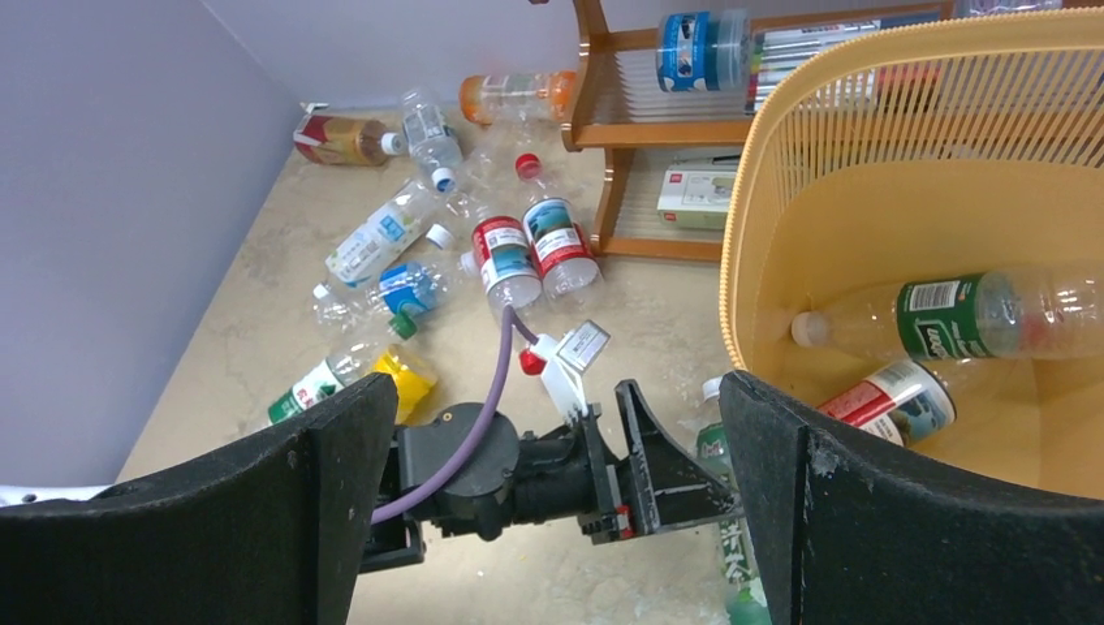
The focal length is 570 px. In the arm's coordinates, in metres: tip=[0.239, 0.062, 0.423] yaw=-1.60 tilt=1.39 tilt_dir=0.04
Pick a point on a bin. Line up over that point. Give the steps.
Bin: pixel (922, 175)
Going straight down, the gripper lands at: (698, 516)
Gap right in the image ≈ 0.180 m
Gap up in the image ≈ 0.207 m
Image right, in the arm's axes = (cos(yaw), sin(yaw)) = (cos(-1.60), sin(-1.60)) = (-0.029, -1.000)
Image up, in the arm's axes = (-sin(yaw), cos(yaw)) = (1.000, -0.029)
Move = gap right × image right + gap up × image up = 0.180 × (-0.029, -1.000) + 0.207 × (1.000, -0.029) = (0.202, -0.186) m
New position = tip + move = (0.239, 0.062) + (0.202, -0.186) = (0.441, -0.124) m
Length of the move = √(0.202² + (-0.186)²) = 0.275 m
Already lined up (within 0.02 m)? 0.275 ≥ 0.02, so no
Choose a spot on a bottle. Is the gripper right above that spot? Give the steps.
Bottle: pixel (1021, 311)
Going straight down, the gripper lands at: (698, 516)
Gap right in the image ≈ 0.225 m
Gap up in the image ≈ 0.119 m
Image right, in the arm's axes = (cos(yaw), sin(yaw)) = (cos(-1.60), sin(-1.60)) = (-0.029, -1.000)
Image up, in the arm's axes = (-sin(yaw), cos(yaw)) = (1.000, -0.029)
Move = gap right × image right + gap up × image up = 0.225 × (-0.029, -1.000) + 0.119 × (1.000, -0.029) = (0.112, -0.228) m
New position = tip + move = (0.239, 0.062) + (0.112, -0.228) = (0.351, -0.166) m
Length of the move = √(0.112² + (-0.228)²) = 0.254 m
Lined up (within 0.02 m)? 0.254 ≥ 0.02, so no
